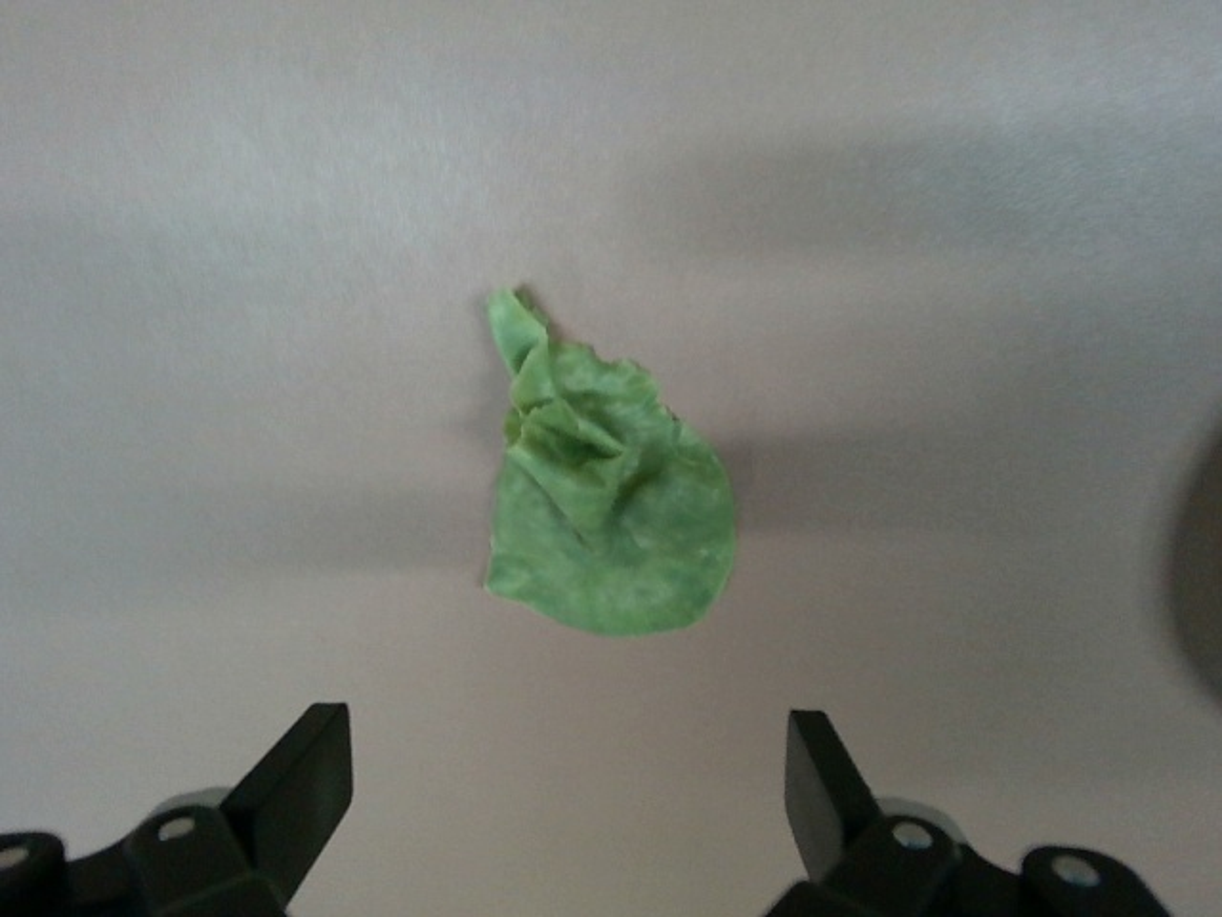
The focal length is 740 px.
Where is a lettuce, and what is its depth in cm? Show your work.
Location: (608, 501)
Opposite edges: (503, 463), (720, 463)
Apparent size = 720 − 503 = 217 px
Physical size ≈ 7.6 cm
Distance from the camera = focal length × physical size ÷ apparent size = 740 × 7.6 ÷ 217 = 25.9 cm
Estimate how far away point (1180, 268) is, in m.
0.23
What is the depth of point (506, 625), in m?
0.29
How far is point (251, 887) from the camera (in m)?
0.09
